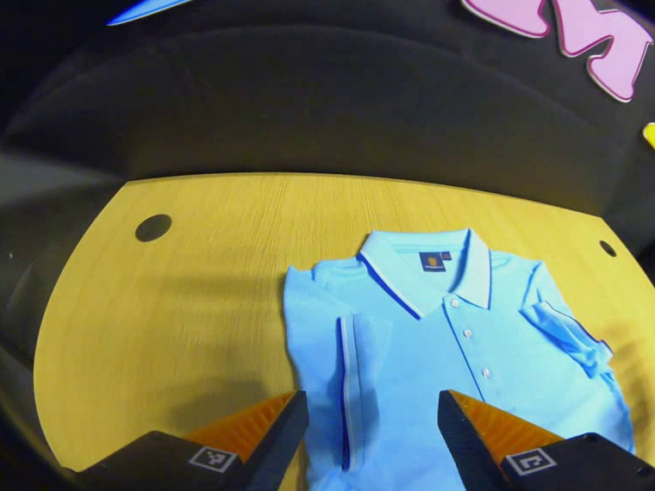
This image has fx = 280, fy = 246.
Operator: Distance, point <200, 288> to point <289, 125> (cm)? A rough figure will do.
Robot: About 24 cm, straight-line.
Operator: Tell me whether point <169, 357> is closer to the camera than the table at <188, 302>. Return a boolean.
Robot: True
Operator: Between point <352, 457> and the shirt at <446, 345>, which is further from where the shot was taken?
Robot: The shirt at <446, 345> sits farther back.
